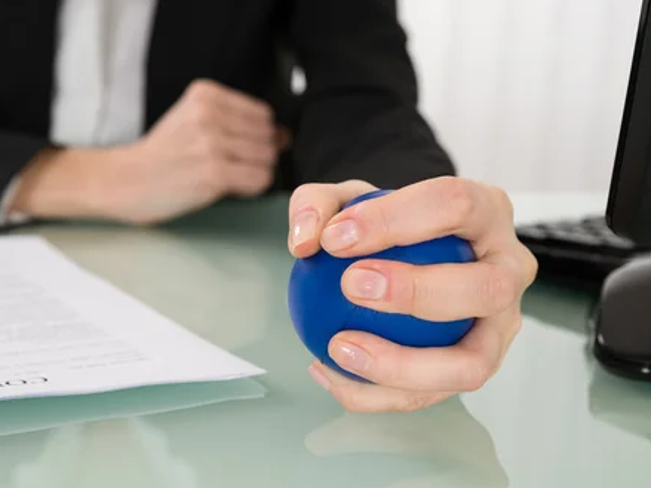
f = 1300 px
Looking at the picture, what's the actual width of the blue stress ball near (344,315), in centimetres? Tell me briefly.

The span of the blue stress ball near (344,315) from edge to edge is 6.8 cm.

